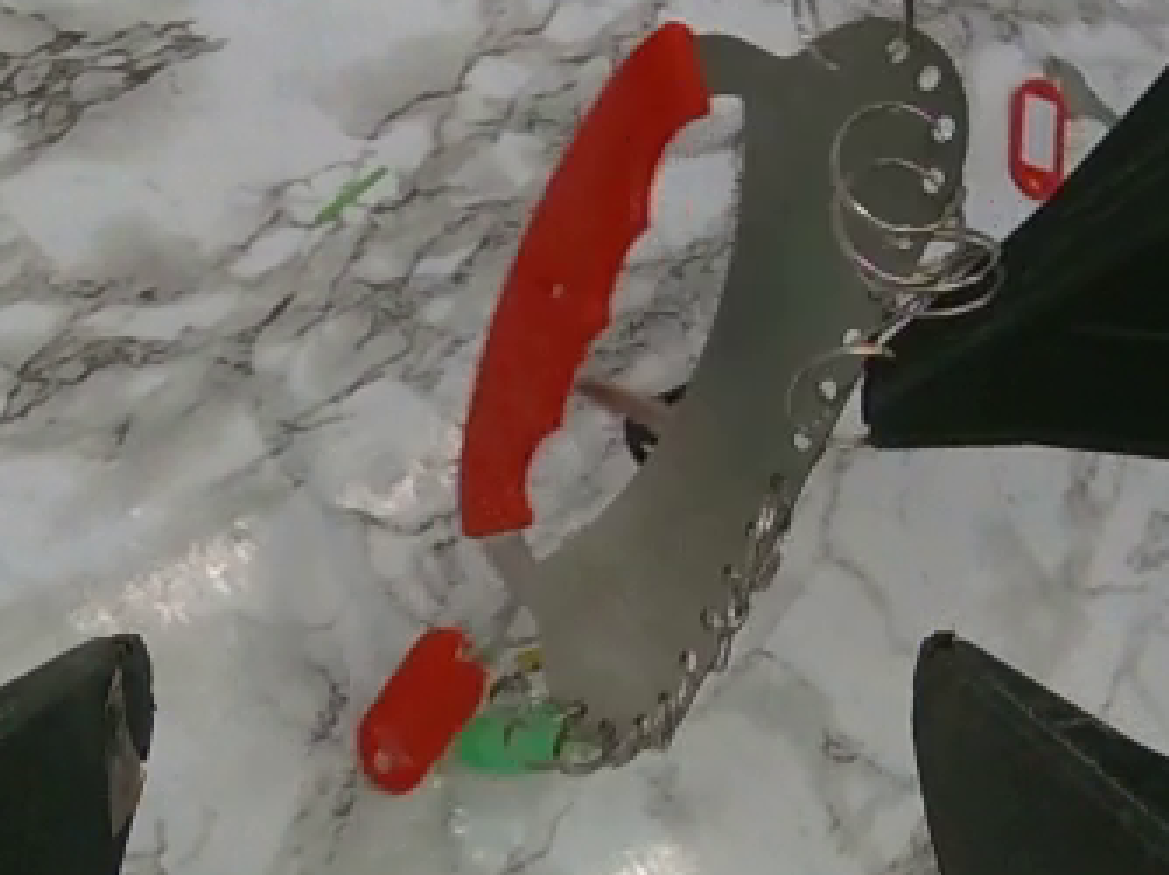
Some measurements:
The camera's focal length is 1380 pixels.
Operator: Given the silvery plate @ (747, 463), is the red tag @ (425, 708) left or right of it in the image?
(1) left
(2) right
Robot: (1)
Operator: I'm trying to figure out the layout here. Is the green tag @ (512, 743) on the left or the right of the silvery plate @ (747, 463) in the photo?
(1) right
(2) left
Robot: (2)
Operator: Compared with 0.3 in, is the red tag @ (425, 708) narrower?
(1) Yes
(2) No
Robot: (2)
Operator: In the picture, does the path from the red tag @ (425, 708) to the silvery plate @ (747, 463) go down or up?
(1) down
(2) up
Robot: (2)
